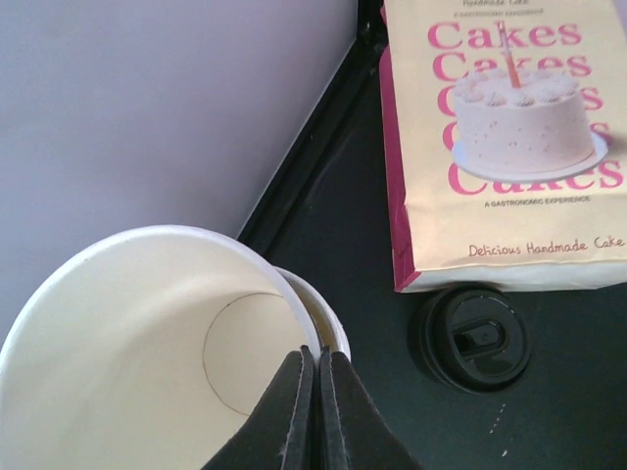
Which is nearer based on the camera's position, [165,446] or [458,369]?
[165,446]

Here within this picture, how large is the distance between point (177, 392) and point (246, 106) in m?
0.28

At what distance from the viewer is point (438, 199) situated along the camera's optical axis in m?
0.30

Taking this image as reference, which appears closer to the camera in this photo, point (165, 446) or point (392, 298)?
point (165, 446)

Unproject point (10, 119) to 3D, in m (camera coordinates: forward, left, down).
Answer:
(0.180, 0.145, -0.056)

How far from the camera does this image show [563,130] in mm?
308

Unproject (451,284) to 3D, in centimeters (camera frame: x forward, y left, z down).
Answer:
(33.8, -12.0, 4.1)

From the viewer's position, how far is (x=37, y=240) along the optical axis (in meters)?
0.22

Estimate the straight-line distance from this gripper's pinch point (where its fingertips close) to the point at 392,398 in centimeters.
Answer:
31.0

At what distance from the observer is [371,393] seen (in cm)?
37.4

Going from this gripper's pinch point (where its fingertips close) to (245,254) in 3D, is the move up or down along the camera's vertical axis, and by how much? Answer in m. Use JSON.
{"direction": "up", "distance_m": 0.029}

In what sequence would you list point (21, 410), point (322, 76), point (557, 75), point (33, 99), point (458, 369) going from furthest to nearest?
1. point (322, 76)
2. point (557, 75)
3. point (458, 369)
4. point (33, 99)
5. point (21, 410)

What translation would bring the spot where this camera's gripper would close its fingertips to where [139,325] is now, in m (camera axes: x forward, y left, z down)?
(0.039, 0.062, -0.002)

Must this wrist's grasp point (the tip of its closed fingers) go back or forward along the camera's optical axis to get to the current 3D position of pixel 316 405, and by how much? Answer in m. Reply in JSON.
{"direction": "back", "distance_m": 0.020}

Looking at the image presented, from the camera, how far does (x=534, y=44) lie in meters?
0.34

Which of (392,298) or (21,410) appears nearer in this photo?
(21,410)

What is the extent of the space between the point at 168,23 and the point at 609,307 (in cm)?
45.6

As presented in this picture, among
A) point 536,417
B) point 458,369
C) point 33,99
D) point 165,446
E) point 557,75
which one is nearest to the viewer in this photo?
point 165,446

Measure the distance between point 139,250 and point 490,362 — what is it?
278mm

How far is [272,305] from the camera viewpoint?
16.6 centimetres

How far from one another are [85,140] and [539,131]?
0.33 metres

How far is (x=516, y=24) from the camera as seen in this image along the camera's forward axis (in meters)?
0.34

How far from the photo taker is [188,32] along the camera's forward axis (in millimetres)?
257

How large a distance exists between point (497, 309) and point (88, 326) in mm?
289

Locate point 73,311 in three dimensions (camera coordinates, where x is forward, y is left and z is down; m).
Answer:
(0.110, 0.069, 0.021)

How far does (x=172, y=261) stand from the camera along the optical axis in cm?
11.8

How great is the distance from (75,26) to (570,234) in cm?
34.4
